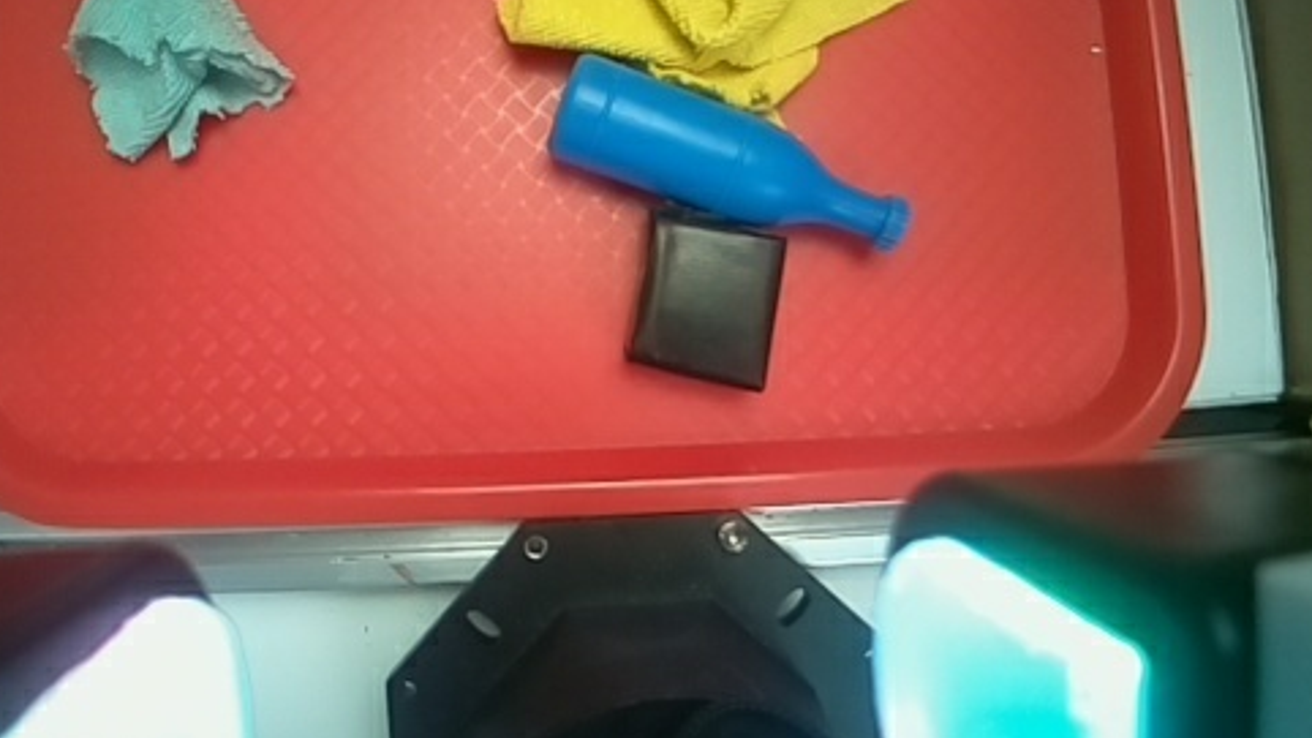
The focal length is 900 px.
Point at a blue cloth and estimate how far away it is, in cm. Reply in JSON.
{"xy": [167, 47], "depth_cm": 26.1}
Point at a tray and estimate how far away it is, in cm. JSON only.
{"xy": [425, 412], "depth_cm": 27.8}
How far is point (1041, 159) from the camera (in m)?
0.28
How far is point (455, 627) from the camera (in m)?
0.26
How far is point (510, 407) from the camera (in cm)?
27.8
